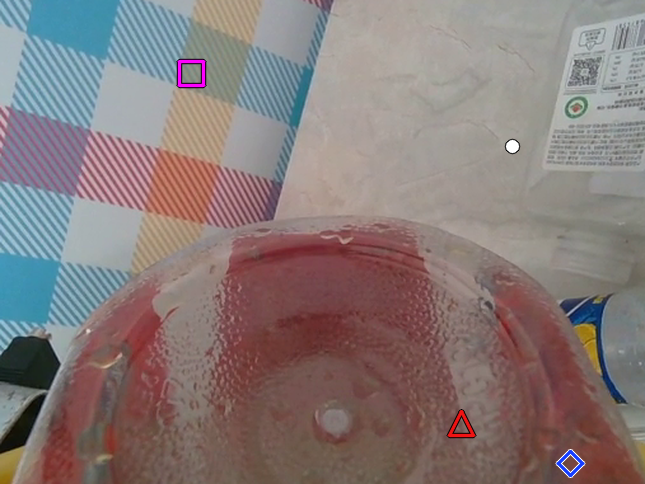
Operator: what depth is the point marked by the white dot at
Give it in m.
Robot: 0.381
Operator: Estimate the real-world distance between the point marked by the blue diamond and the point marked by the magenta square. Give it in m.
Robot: 0.688
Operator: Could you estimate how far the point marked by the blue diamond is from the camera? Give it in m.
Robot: 0.061
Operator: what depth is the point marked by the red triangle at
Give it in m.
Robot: 0.068
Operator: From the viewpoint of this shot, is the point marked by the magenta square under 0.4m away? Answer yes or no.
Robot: no
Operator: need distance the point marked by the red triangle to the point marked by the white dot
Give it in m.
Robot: 0.351
